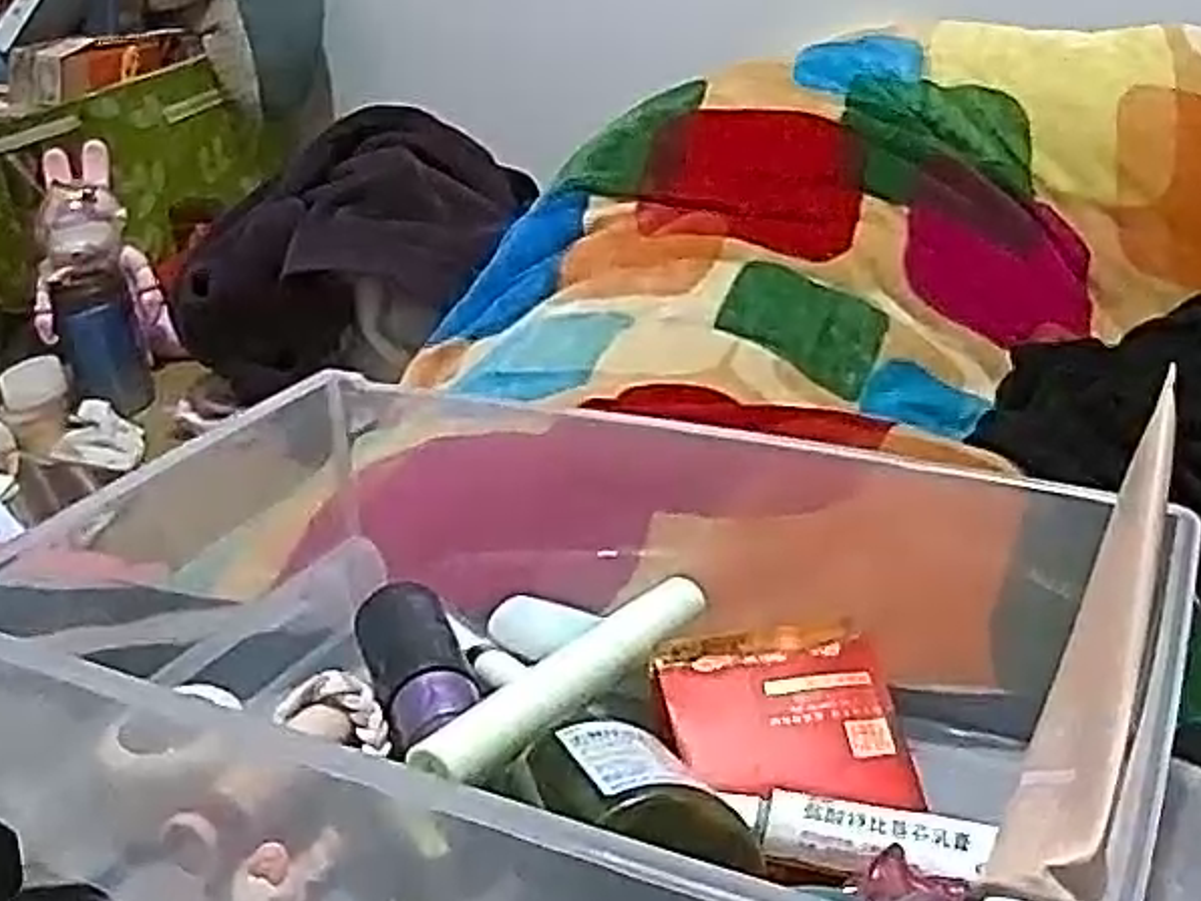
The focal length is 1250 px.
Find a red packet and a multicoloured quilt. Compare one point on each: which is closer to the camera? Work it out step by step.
Red packet: pixel (763, 708), depth: about 29.0 cm
Multicoloured quilt: pixel (819, 246), depth: about 78.8 cm
Compare the depths: 29.0 < 78.8
Closer: red packet
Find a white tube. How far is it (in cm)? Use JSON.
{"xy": [618, 644], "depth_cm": 31.1}
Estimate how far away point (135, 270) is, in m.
1.218
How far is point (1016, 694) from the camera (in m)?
0.307
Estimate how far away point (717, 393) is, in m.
0.675
